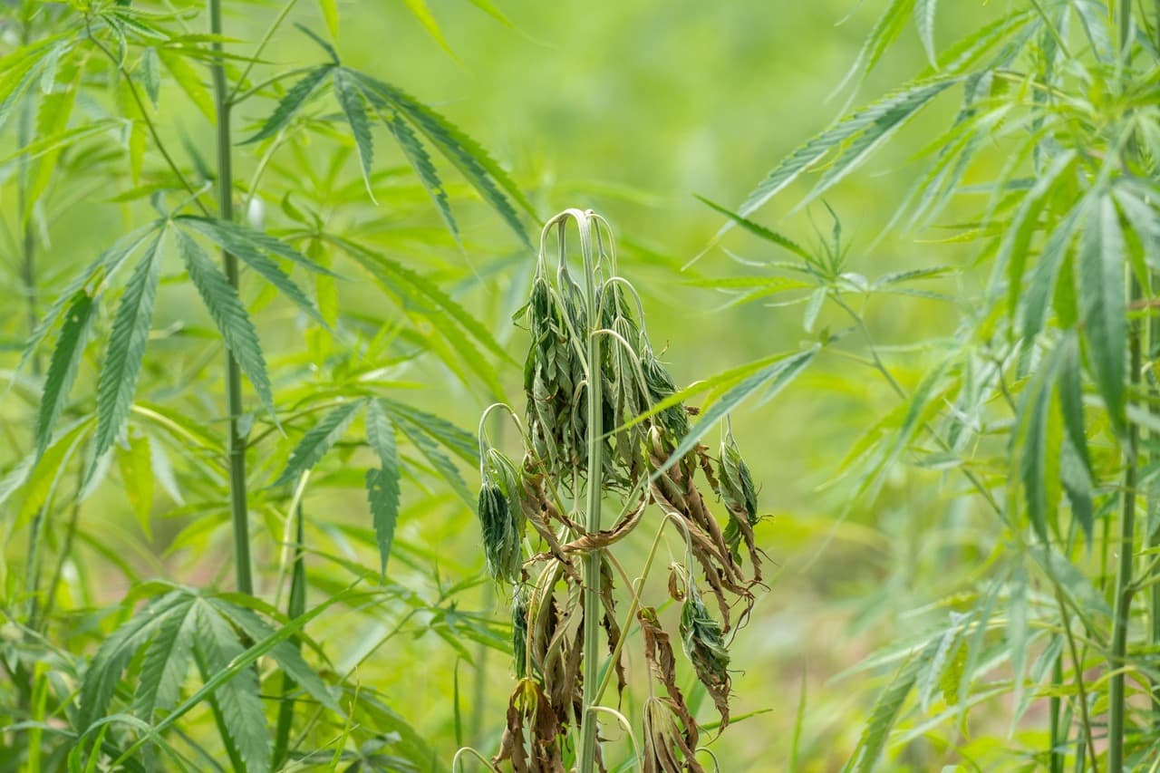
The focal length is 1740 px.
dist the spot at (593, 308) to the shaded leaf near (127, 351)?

It's about 24.5cm.

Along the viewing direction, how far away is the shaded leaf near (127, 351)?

Around 84.9cm.

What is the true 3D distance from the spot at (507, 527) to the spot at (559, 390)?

About 6.5cm apart.

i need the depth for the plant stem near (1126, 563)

About 81.6cm from the camera.

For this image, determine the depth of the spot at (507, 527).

About 74.1cm.

